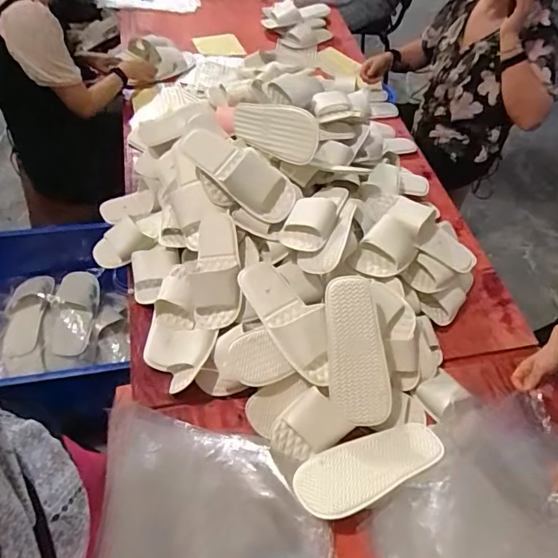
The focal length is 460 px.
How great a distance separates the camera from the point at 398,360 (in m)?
0.961

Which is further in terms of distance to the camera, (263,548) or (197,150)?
(197,150)

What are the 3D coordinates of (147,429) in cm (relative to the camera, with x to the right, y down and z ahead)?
(-24.1, 27.6, 85.3)

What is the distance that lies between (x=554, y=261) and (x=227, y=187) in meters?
1.849

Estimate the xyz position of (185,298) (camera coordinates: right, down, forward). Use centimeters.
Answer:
(-19.9, 4.1, 98.7)

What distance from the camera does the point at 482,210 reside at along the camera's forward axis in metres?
2.305

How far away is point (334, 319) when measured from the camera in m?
0.878

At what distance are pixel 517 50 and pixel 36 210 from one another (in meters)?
1.708

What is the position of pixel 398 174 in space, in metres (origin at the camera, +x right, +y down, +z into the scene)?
(0.340, -0.298, 1.322)

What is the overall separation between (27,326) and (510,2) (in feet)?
5.394

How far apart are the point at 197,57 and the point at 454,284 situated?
1.314 m

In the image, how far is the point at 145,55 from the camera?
5.506 feet

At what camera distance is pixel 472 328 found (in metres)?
1.139

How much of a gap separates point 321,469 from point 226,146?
0.683m

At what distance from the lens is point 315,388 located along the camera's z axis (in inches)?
34.77

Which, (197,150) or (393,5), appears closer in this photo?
(197,150)

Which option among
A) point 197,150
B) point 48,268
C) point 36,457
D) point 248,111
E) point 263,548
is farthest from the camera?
point 48,268

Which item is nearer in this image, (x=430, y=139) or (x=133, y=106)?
(x=133, y=106)

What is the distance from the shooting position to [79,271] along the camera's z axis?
58.43 inches

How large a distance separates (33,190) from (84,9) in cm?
93.5

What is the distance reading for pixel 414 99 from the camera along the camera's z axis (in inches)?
71.31

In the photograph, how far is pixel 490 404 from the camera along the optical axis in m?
0.995

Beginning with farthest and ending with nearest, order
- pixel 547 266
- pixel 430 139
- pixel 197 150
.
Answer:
pixel 547 266
pixel 430 139
pixel 197 150
